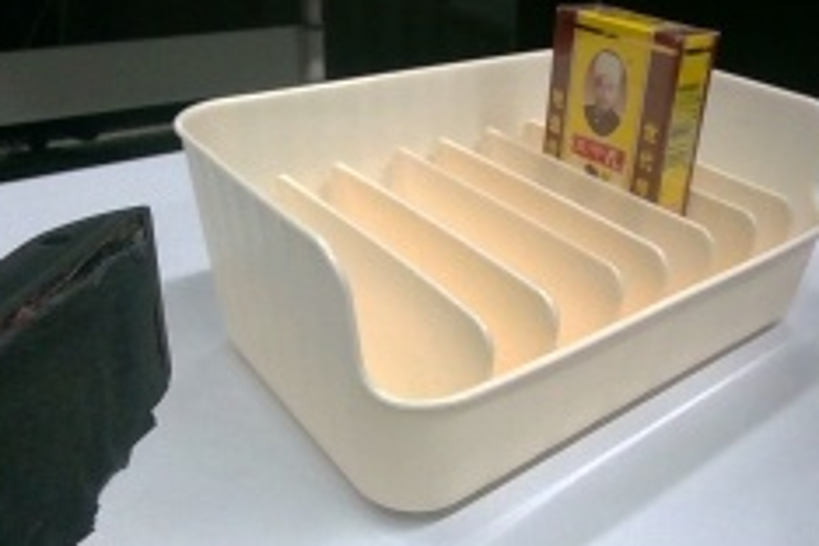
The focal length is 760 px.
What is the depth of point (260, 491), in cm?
23.0
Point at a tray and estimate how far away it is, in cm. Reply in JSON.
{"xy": [474, 365], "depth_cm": 21.0}
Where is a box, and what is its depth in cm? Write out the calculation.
Pixel: (631, 61)
Edges: (607, 179), (640, 15)
Size in the image = √((640 - 607)² + (179 - 15)²) = 167 px
Real size ≈ 6.3 cm
Depth = focal length × real size / size in the image = 760 × 6.3 / 167 = 28.7 cm
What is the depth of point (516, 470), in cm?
24.3
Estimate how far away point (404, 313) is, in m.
0.234
